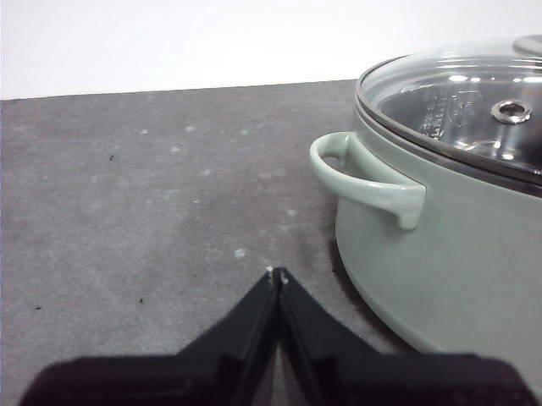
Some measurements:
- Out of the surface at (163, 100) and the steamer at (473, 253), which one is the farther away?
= surface at (163, 100)
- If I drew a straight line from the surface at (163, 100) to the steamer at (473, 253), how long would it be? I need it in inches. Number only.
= 23.7
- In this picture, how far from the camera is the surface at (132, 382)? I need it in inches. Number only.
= 2.1
